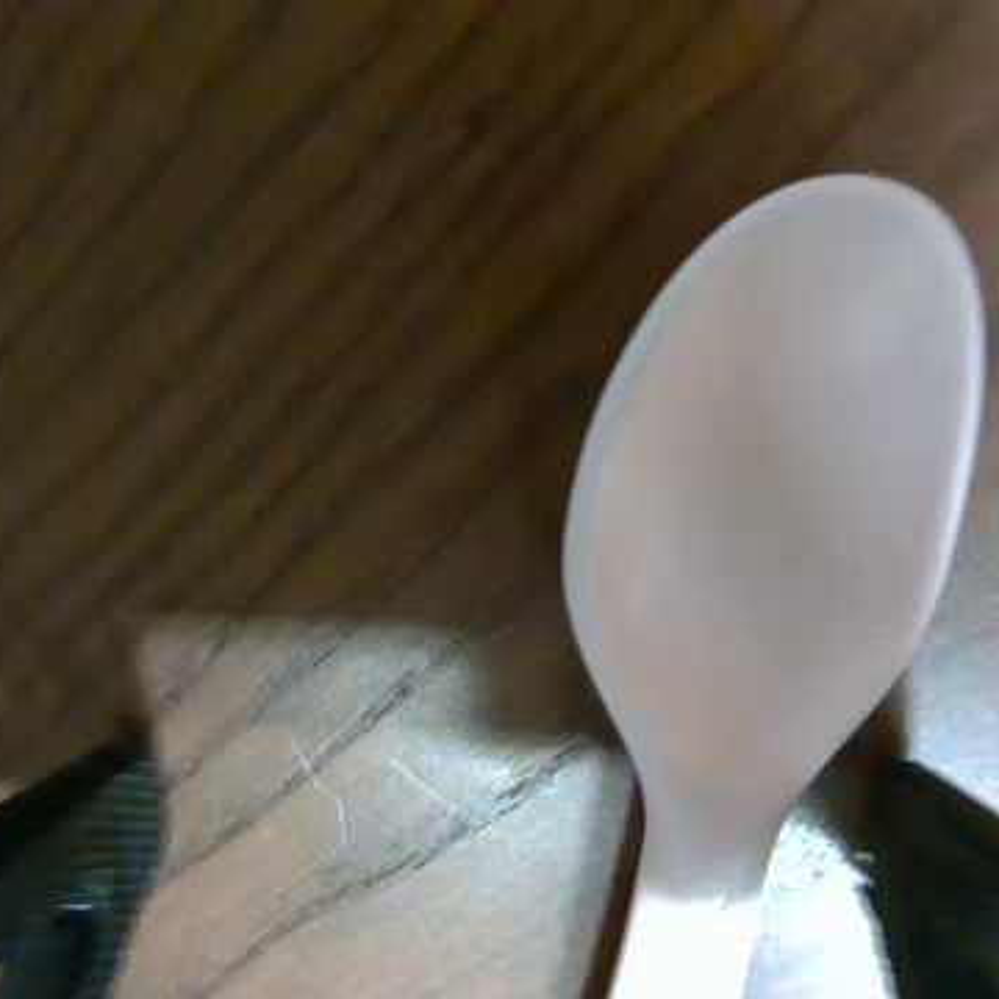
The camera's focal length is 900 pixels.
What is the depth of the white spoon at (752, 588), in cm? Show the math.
Physical span ≈ 3.5 cm
Edge pixels: (564, 539), (923, 634)
Apparent span = √((923 - 564)² + (634 - 539)²) = 371 px
Distance = focal length × physical span / apparent span = 900 × 3.5 / 371 = 8.5 cm
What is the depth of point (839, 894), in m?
0.098
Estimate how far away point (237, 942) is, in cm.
10.3
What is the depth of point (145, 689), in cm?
9.1
